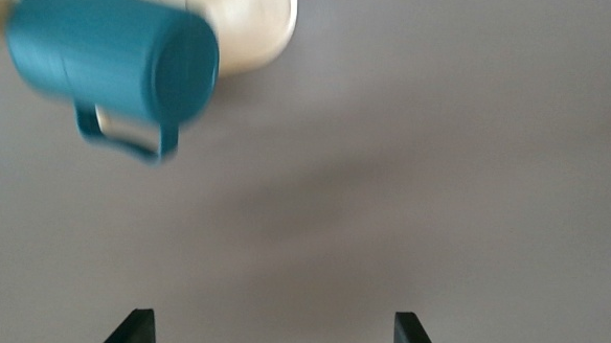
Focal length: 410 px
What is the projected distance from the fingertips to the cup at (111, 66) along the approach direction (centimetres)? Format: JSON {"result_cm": 8.0}
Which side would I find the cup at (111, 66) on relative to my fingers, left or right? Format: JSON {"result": "left"}
